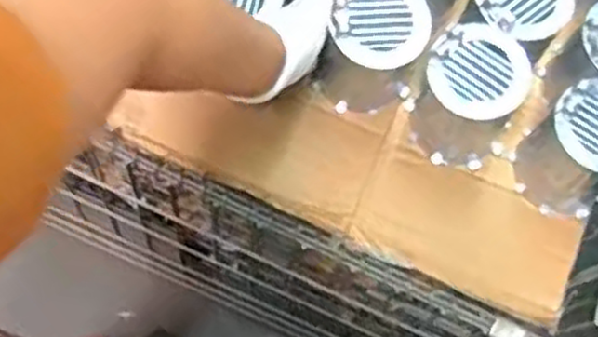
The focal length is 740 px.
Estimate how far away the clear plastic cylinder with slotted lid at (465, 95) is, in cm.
69.2
